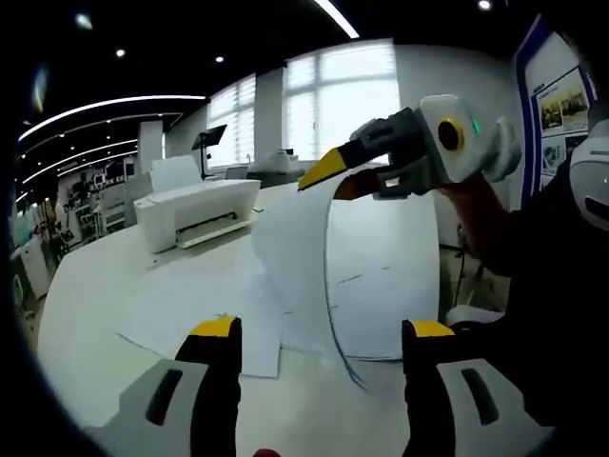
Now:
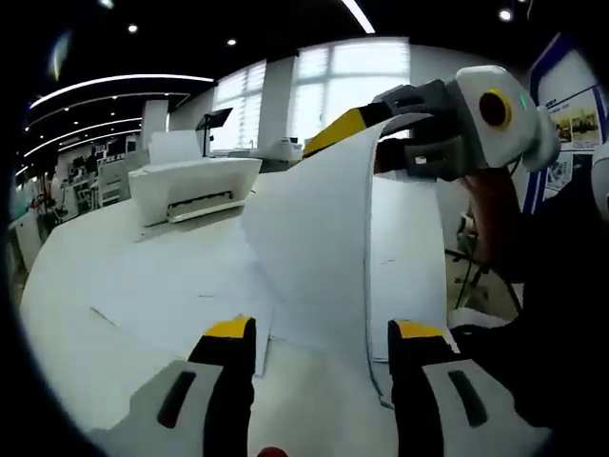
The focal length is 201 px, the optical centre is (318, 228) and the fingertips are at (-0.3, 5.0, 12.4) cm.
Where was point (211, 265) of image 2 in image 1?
[224, 286]
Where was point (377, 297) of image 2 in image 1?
[375, 302]
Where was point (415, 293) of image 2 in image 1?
[408, 296]
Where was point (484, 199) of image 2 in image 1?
[462, 204]
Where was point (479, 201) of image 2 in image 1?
[457, 206]
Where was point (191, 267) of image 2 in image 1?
[206, 289]
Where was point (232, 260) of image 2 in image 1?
[242, 278]
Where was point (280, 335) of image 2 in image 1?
[290, 343]
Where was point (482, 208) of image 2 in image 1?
[462, 213]
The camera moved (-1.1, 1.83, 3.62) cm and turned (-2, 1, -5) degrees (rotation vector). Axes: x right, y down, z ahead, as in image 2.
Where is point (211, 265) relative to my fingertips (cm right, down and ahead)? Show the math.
In image 1: (224, 286)
Lens distortion: too large to triangulate
Estimated depth ≈ 29.3 cm
Right of the camera ≈ -17.5 cm
Down from the camera ≈ 6.1 cm
Offset = (right, down, depth) - fingertips = (-17.5, 6.1, 29.3) - (-0.3, 5.0, 12.4) = (-17.2, 1.1, 16.9) cm
Between the fingers? no
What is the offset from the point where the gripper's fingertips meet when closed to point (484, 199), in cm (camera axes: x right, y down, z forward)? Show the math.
In image 1: (462, 204)
Lens distortion: too large to triangulate
Estimated depth ≈ 17.1 cm
Right of the camera ≈ 19.3 cm
Down from the camera ≈ -3.3 cm
Offset = (right, down, depth) - fingertips = (19.3, -3.3, 17.1) - (-0.3, 5.0, 12.4) = (19.6, -8.3, 4.7) cm
Between the fingers? no
